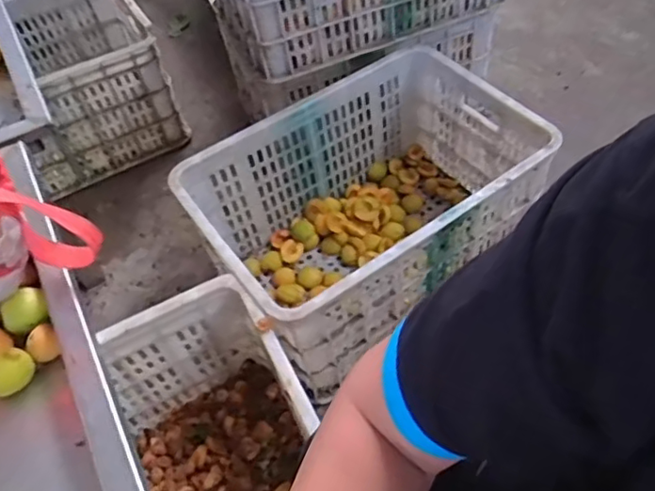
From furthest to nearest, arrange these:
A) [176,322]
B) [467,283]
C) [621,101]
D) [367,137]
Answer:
[621,101] → [367,137] → [176,322] → [467,283]

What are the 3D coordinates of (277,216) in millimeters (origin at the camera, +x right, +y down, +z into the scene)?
(-94, -55, 1107)

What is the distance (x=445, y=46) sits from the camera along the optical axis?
109.7 centimetres

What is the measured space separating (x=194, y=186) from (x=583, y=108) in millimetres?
865

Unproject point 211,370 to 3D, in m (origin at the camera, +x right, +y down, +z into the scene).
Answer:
(-0.176, 0.189, 0.911)

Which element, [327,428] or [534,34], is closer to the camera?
[327,428]

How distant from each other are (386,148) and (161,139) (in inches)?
19.90

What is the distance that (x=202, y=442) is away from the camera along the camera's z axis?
2.833ft

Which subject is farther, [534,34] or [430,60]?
[534,34]

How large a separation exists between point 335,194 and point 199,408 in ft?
1.538

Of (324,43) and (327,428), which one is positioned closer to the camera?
(327,428)

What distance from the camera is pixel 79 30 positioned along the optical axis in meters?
1.365

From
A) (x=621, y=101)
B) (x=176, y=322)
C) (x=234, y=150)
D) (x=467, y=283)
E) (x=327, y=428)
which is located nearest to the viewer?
(x=467, y=283)

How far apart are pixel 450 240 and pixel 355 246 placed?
0.770 feet

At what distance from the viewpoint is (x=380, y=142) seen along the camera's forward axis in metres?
1.140

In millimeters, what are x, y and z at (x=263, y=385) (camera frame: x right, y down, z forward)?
(-95, 211, 904)

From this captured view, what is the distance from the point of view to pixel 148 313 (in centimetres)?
75.8

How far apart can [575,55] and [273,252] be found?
80.3cm

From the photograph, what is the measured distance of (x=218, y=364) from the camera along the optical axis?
0.910 meters

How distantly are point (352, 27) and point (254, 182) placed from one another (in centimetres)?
31.5

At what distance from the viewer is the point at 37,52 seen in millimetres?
1368

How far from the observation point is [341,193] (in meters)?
1.149

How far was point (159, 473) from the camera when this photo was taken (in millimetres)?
861
